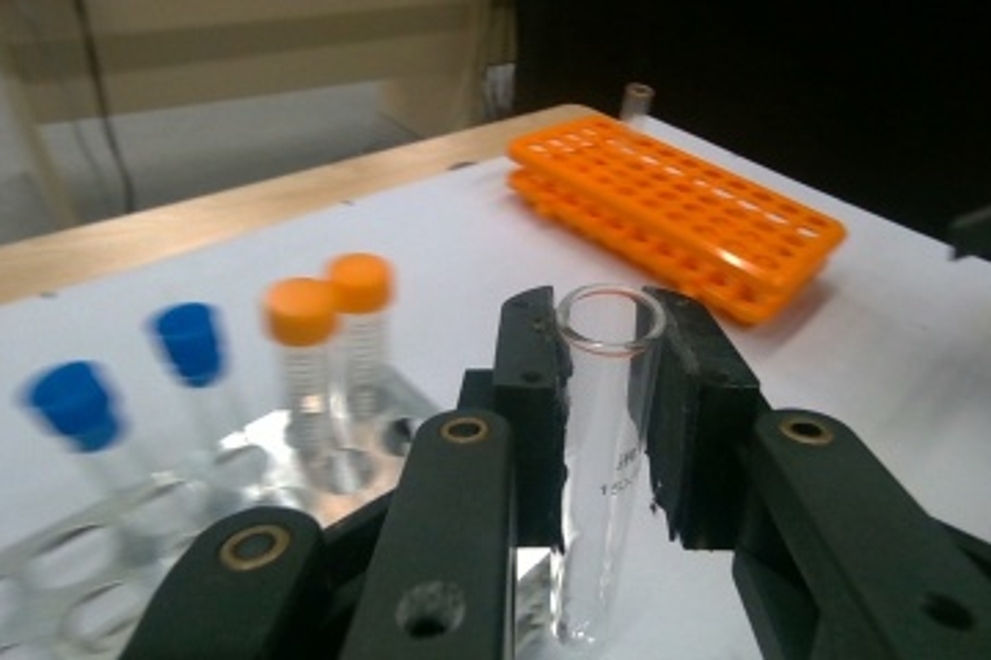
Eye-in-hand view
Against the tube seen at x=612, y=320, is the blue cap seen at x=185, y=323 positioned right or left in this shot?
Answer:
Left
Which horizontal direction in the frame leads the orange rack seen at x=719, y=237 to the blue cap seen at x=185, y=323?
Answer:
Left
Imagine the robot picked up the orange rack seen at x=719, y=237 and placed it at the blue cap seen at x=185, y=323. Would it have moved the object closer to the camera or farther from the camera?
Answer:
Closer
